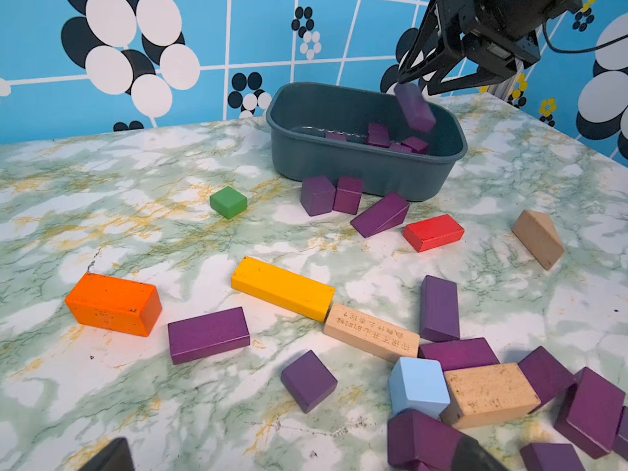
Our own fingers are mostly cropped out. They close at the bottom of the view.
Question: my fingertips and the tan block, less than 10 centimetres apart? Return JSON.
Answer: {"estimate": false}

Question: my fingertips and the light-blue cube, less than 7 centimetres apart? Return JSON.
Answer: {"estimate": false}

